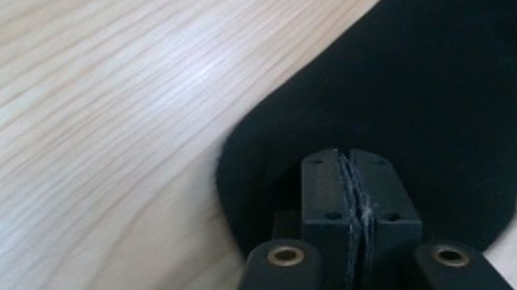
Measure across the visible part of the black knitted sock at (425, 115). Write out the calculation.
Physical size ≈ 8.2 cm
Endpoints: (346, 32), (513, 206)
Size in the image = √((513 − 346)² + (206 − 32)²) = 241 px
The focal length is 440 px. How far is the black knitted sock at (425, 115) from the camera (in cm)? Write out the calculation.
Distance = focal length × physical size ÷ size in the image = 440 × 8.2 ÷ 241 = 15.0 cm
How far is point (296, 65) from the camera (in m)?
0.141
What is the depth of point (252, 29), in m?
0.145
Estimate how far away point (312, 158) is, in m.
0.107
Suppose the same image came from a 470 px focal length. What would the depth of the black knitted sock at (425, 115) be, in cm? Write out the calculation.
Distance = focal length × physical size ÷ size in the image = 470 × 8.2 ÷ 241 = 16.0 cm
